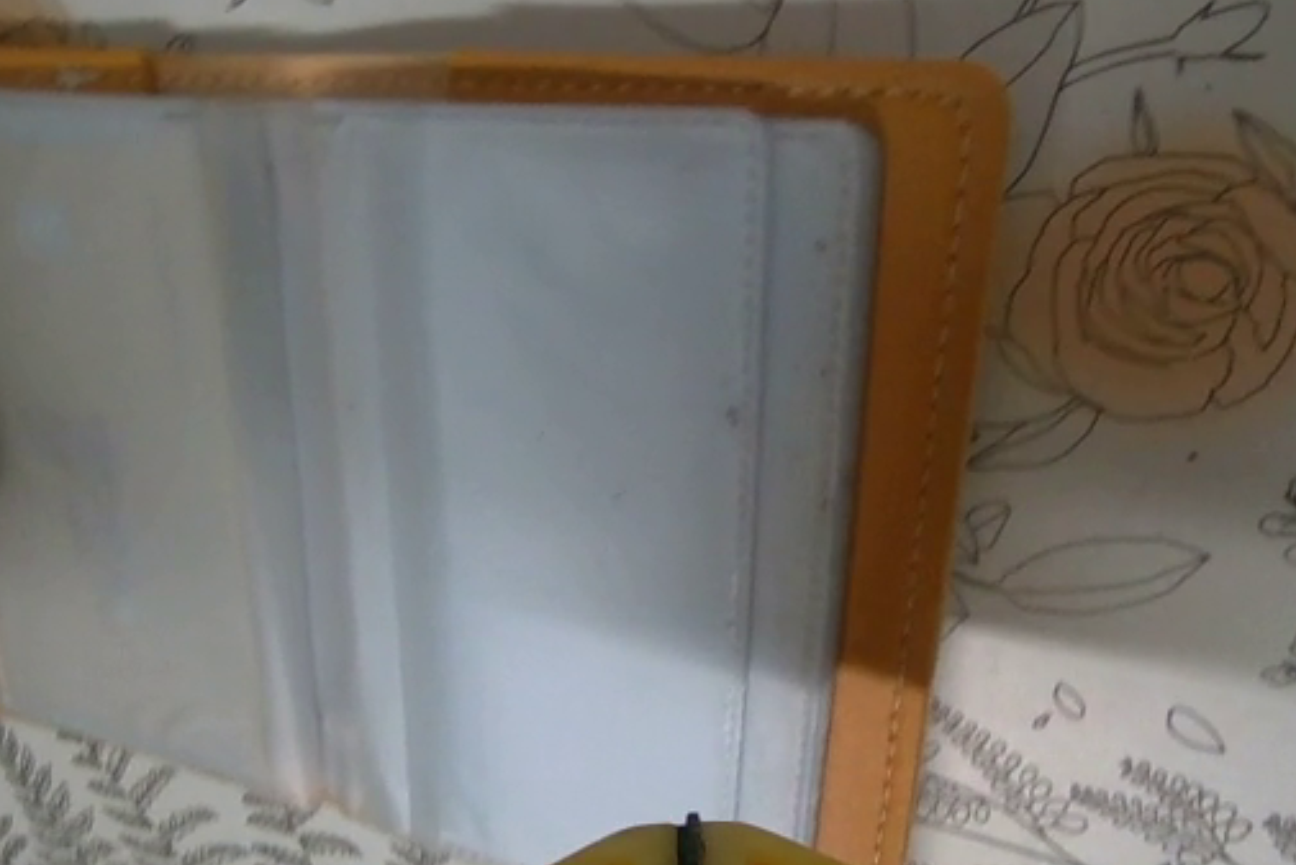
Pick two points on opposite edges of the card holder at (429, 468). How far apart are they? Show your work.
Real size ~ 9.4 cm
Edges: (417, 833), (432, 99)
Size in the image = sqrt((432 - 417)**2 + (833 - 99)**2) = 734 px
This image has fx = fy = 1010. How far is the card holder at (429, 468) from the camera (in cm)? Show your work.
Distance = focal length * real size / size in the image = 1010 * 9.4 / 734 = 12.9 cm
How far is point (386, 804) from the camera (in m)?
0.14
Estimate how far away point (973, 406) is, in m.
0.11
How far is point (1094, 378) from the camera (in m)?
0.10
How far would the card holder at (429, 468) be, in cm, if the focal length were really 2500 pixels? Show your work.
Distance = focal length * real size / size in the image = 2500 * 9.4 / 734 = 32.0 cm
